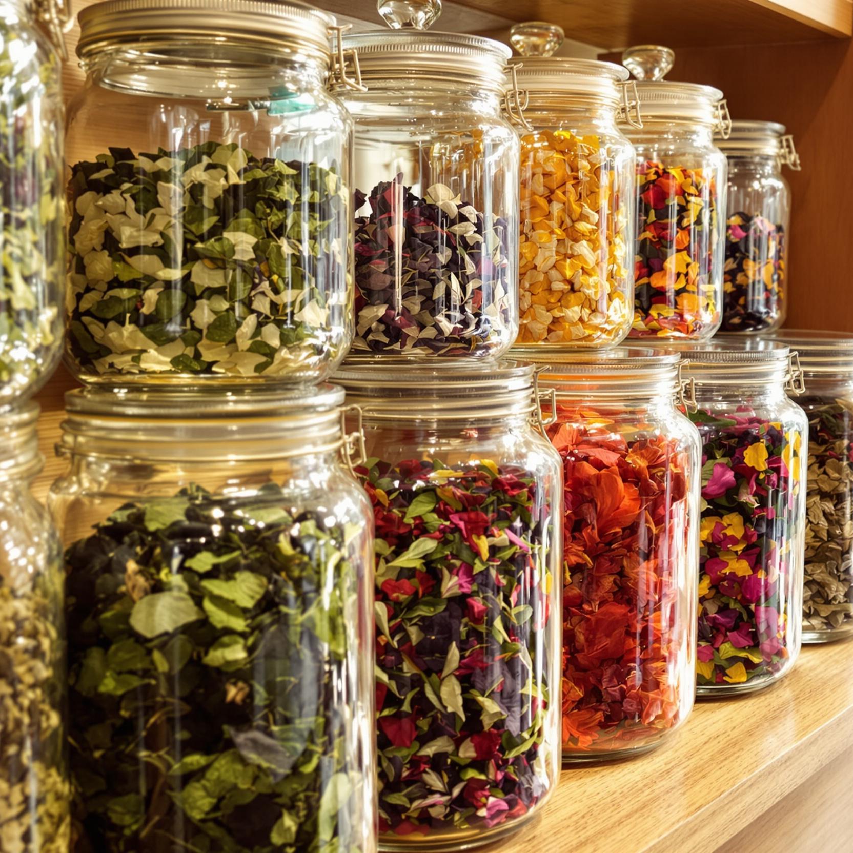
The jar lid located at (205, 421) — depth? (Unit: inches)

Roughly 31.6in.

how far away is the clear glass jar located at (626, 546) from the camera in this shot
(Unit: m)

Estimated at 1.025m.

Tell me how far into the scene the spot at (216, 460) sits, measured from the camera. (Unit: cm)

80.9cm from the camera.

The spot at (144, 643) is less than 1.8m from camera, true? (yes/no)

Yes.

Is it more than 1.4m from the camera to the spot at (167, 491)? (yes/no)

No.

